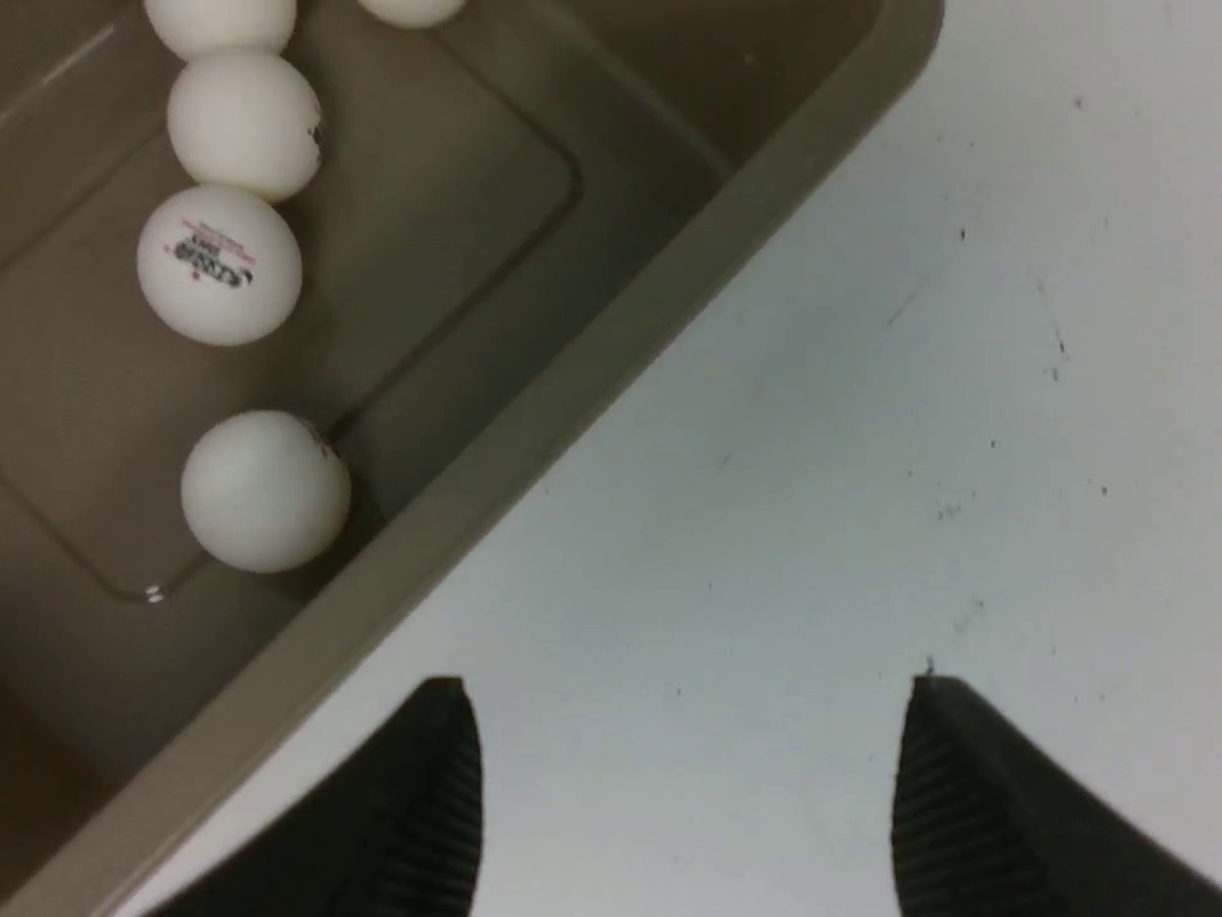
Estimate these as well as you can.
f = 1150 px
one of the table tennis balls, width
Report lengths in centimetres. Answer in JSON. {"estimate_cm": 3.8}
